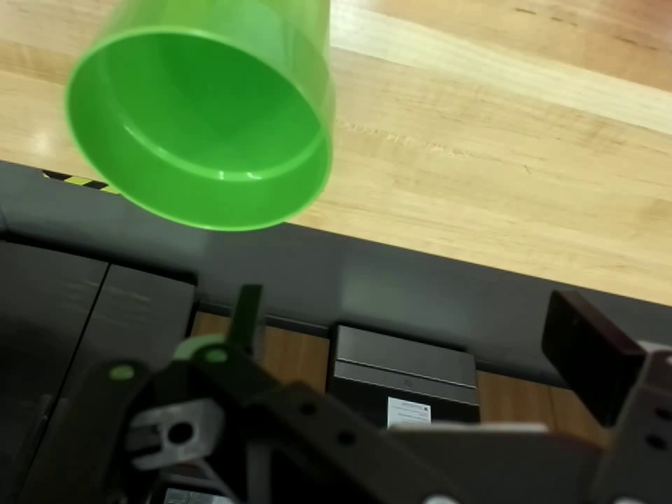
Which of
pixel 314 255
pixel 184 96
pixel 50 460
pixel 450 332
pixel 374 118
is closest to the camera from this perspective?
pixel 50 460

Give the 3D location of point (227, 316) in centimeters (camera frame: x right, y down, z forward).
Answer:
(-53.7, 32.1, 252.1)

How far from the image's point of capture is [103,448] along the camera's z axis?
0.083 metres

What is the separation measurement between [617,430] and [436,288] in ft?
6.900

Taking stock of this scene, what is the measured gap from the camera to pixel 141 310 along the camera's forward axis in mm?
2224

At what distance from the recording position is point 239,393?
99 mm

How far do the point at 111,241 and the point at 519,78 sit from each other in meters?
2.105

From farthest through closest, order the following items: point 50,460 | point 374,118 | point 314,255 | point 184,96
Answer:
1. point 314,255
2. point 374,118
3. point 184,96
4. point 50,460

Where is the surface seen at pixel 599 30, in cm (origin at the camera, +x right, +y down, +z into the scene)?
(14.0, -11.8, 28.1)

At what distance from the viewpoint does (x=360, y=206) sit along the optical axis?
0.411 metres

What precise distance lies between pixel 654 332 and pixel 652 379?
260.6cm

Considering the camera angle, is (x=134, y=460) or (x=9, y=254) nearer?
(x=134, y=460)

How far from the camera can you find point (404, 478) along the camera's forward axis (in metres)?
0.072

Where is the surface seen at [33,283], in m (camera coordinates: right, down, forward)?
(-1.305, 0.134, 2.160)

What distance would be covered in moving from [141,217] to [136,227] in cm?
7.6

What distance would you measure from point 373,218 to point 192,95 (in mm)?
224

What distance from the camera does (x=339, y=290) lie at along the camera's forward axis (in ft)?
7.350

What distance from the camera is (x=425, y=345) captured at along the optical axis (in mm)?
2539

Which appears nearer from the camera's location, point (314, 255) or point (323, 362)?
point (314, 255)

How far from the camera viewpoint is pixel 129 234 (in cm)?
206.9

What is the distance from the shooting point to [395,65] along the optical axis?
0.305 meters

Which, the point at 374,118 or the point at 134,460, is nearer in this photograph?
the point at 134,460

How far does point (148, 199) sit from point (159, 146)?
2.4 centimetres
